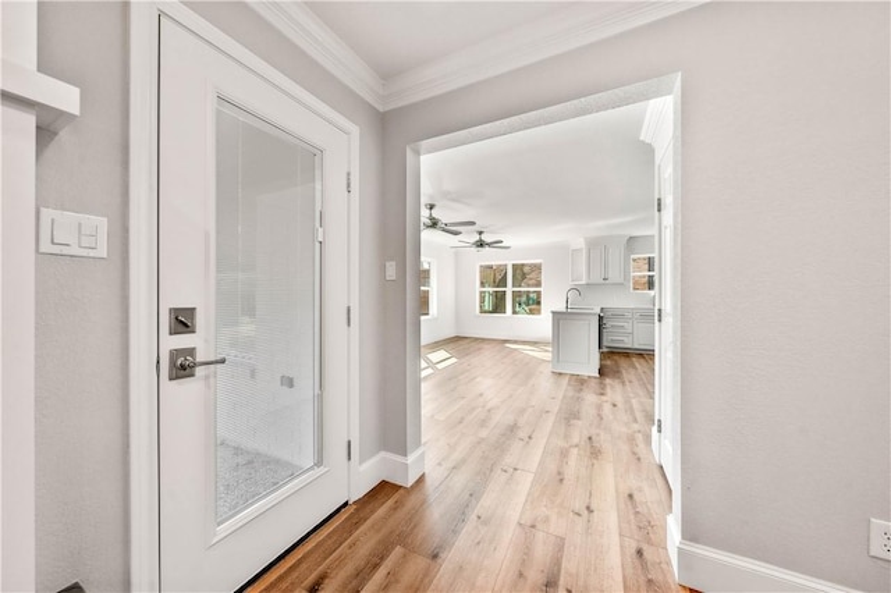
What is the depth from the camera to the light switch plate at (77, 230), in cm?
92.5
